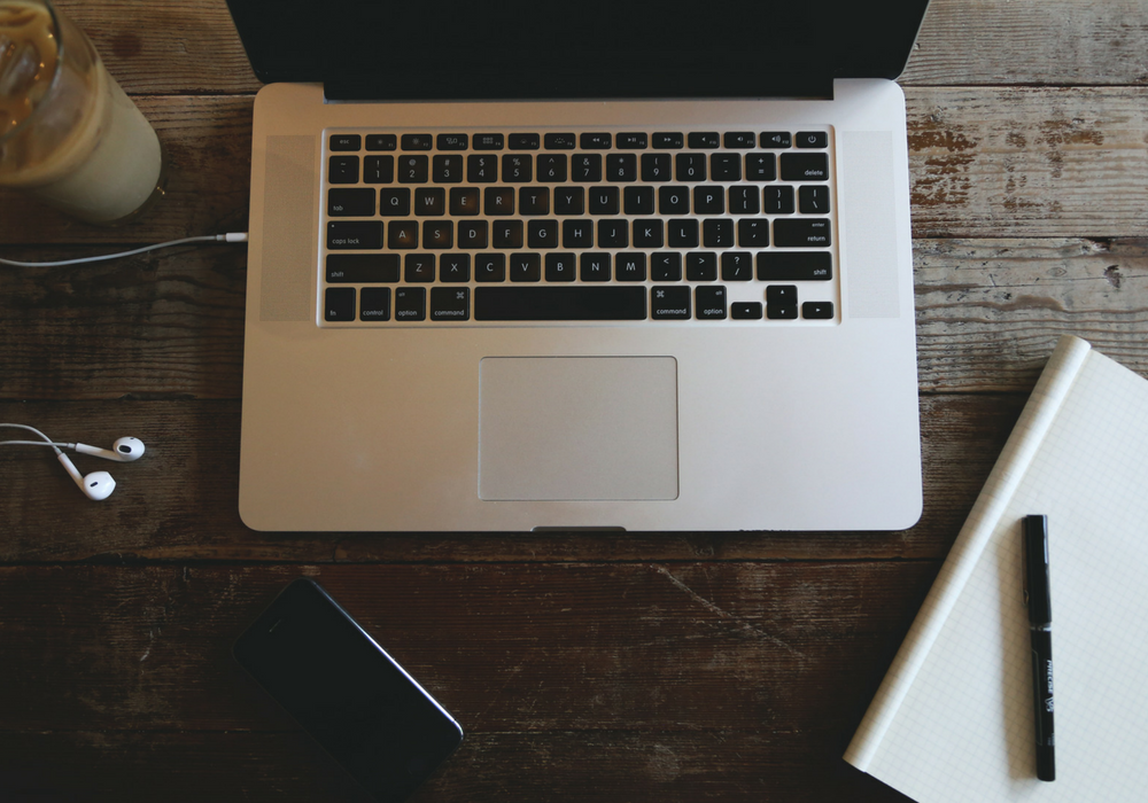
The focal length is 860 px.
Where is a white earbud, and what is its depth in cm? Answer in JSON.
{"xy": [117, 450], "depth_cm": 47.7}
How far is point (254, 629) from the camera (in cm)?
46.9
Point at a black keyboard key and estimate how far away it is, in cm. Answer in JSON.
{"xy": [559, 304], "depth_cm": 46.4}
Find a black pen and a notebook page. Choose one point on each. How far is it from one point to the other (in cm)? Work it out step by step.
Black pen: pixel (1040, 636), depth ~ 44.8 cm
Notebook page: pixel (969, 546), depth ~ 45.8 cm
Difference in the image plane ~ 5.5 cm
Depth difference = 45.8 - 44.8 = 1.0 cm
Total distance = sqrt(difference in the image plane**2 + depth difference**2) = sqrt(5.5**2 + 1.0**2) = 5.6 cm
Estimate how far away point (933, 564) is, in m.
0.477
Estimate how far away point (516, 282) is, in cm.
46.6
